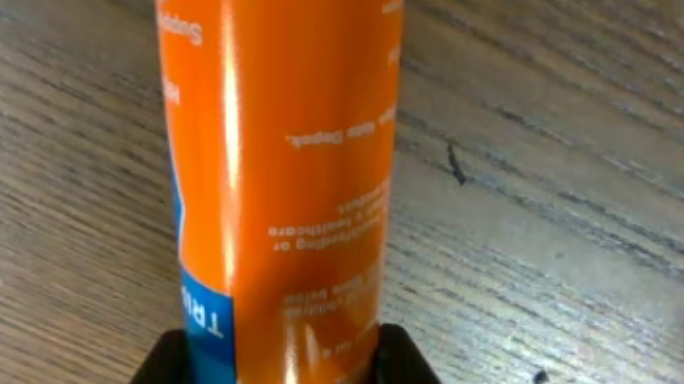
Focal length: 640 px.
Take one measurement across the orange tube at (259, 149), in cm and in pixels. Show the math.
Physical size ≈ 2.4 cm
Opposite edges: (170, 149), (392, 149)
Size in the image = 392 − 170 = 222 px
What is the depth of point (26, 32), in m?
0.091
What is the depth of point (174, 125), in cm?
6.8
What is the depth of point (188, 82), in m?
0.064
